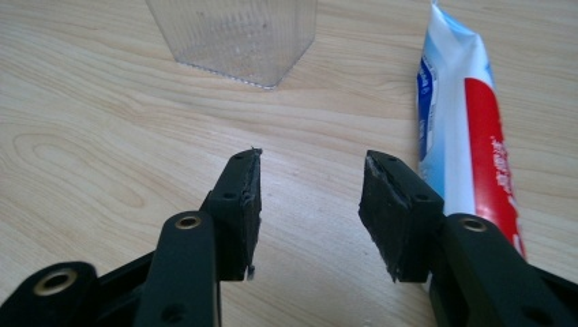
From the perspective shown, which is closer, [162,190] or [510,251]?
[510,251]

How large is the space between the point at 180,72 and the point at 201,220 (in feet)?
0.67

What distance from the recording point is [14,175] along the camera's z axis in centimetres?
19.1

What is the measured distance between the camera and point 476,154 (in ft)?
0.43

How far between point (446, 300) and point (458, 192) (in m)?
0.07

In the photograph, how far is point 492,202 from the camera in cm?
11.8

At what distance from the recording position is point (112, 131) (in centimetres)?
20.8

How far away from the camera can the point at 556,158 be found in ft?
0.57

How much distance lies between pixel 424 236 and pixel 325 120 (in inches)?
5.34

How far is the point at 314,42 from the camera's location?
25.4 centimetres

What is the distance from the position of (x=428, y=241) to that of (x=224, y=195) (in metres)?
0.05

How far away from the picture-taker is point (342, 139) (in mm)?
191

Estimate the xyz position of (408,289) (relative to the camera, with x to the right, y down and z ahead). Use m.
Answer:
(0.056, 0.059, 0.137)

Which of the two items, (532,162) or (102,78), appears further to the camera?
(102,78)

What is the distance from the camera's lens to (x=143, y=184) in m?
0.18

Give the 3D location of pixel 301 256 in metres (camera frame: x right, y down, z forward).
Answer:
(0.007, 0.047, 0.149)

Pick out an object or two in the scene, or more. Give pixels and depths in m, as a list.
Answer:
- tube (458,128): 0.145 m

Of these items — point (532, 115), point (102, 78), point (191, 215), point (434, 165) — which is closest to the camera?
point (191, 215)
